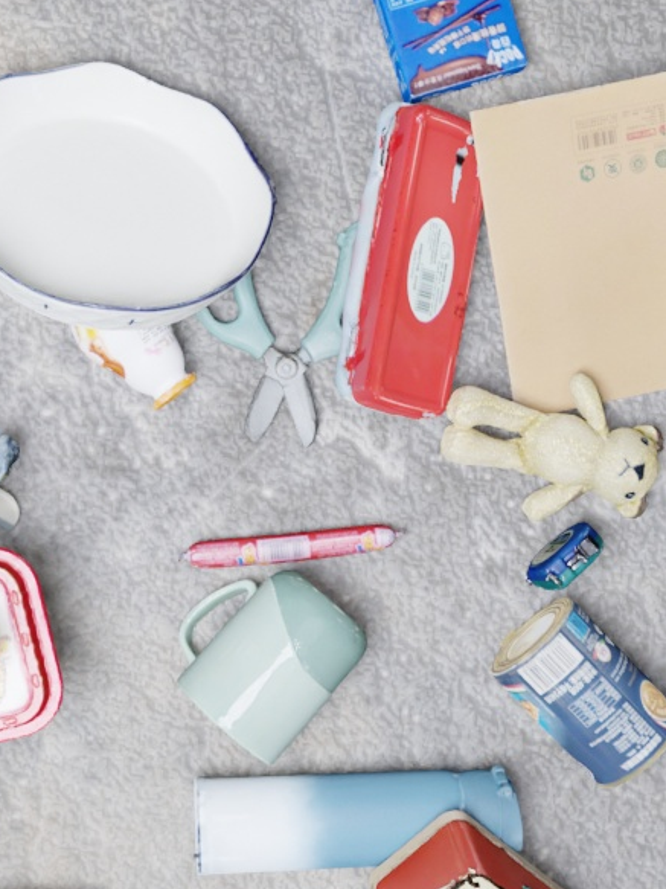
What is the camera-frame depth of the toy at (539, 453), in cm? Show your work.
Edge pixels: (440, 446), (661, 446)
Physical span across the line of sight ≈ 14.8 cm
Span in pixels = 661 - 440 = 221 px
Focal length ≈ 1400 px
Depth = focal length · physical span / span in pixels = 1400 · 14.8 / 221 = 93.8 cm
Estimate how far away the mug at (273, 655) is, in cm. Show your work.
Edge pixels: (315, 585), (204, 715)
Physical span across the line of sight ≈ 11.2 cm
Span in pixels = √((315 - 204)² + (715 - 585)²) = 171 px
Depth = focal length · physical span / span in pixels = 1400 · 11.2 / 171 = 91.7 cm
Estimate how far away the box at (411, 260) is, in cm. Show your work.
Edge pixels: (437, 108), (387, 412)
Physical span across the line of sight ≈ 20.4 cm
Span in pixels = √((437 - 387)² + (412 - 108)²) = 308 px
Depth = focal length · physical span / span in pixels = 1400 · 20.4 / 308 = 92.7 cm
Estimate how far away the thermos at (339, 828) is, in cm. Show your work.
Edge pixels: (195, 828), (522, 815)
Physical span across the line of sight ≈ 21.8 cm
Span in pixels = √((522 - 195)² + (828 - 815)²) = 327 px
Depth = focal length · physical span / span in pixels = 1400 · 21.8 / 327 = 93.3 cm
